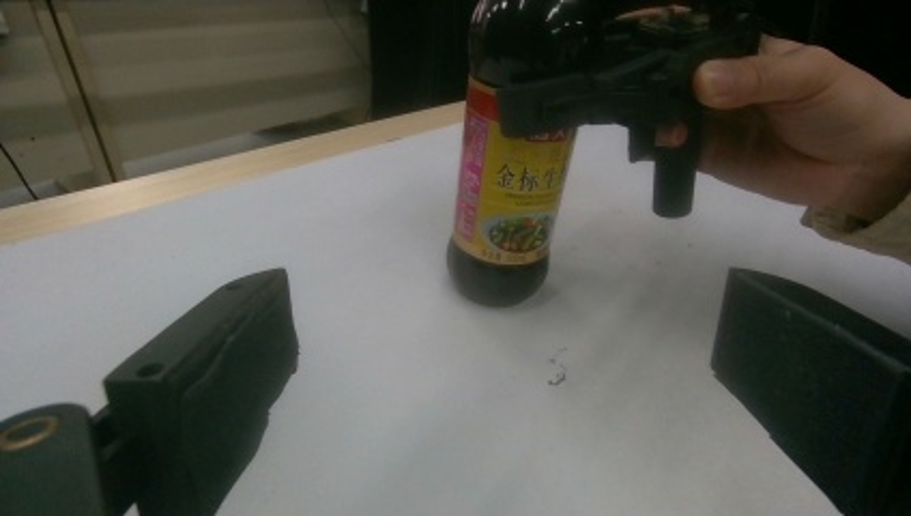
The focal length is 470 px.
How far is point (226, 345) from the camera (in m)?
0.07
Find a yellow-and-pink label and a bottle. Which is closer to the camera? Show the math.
Yellow-and-pink label: at (514, 166), depth ≈ 23.6 cm
Bottle: at (529, 35), depth ≈ 20.7 cm
Compare the depths: 20.7 < 23.6
Closer: bottle
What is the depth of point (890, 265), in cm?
38.4
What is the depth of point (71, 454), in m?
0.05
